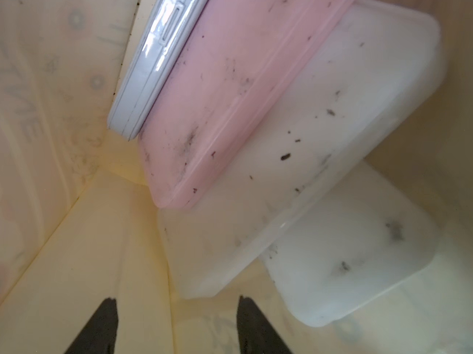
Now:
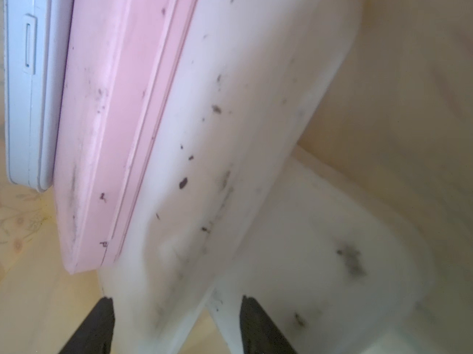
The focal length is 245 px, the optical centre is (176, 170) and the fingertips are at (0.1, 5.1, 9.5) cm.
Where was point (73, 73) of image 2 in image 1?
[201, 56]
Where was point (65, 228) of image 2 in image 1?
[167, 171]
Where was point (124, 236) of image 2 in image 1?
[208, 188]
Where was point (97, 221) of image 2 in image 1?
[201, 171]
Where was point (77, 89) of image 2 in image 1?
[207, 70]
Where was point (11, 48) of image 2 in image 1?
[155, 22]
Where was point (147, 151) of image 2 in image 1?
[253, 129]
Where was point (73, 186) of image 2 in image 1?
[190, 141]
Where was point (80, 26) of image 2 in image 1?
[220, 24]
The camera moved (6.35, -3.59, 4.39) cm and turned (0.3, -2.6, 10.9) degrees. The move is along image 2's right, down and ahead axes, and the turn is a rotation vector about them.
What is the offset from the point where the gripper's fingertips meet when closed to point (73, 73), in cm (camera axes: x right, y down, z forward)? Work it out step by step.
Match in image 1: (201, 56)
Lens distortion: small
Without the rotation = (201, 56) rotated by (-0.3, 2.6, -10.9) degrees = (190, 53)
Disparity in x = 190 - 73 = 117 px
Pixels from centre = 190 - 176 = 14 px
Depth = (focal length * move right - pixels from centre * move ahead) / disparity = (245 * 6.35 - 14 * 4.39) / 117 = (1555.75 - 61.46) / 117 = 1494.29 / 117 = 12.8 cm
Right of the camera: about -5.4 cm
Down from the camera: about -4.7 cm
From the fingertips = (right, down, depth) - fingertips = (-5.4, -4.7, 12.8) - (0.1, 5.1, 9.5) = (-5.5, -9.8, 3.3) cm
Would the fingertips close on that exact spot? no
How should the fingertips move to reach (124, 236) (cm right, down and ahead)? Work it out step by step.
Match in image 1: (208, 188)
Lens distortion: small
Without the rotation = (208, 188) rotated by (-0.3, 2.6, -10.9) degrees = (222, 182)
Disparity in x = 222 - 124 = 98 px
Pixels from centre = 222 - 176 = 46 px
Depth = (focal length * move right - pixels from centre * move ahead) / disparity = (245 * 6.35 - 46 * 4.39) / 98 = (1555.75 - 201.94) / 98 = 1353.81 / 98 = 13.8 cm
Right of the camera: about -3.0 cm
Down from the camera: about 3.5 cm
From the fingertips = (right, down, depth) - fingertips = (-3.0, 3.5, 13.8) - (0.1, 5.1, 9.5) = (-3.1, -1.6, 4.3) cm
Would the fingertips close on that exact spot? no
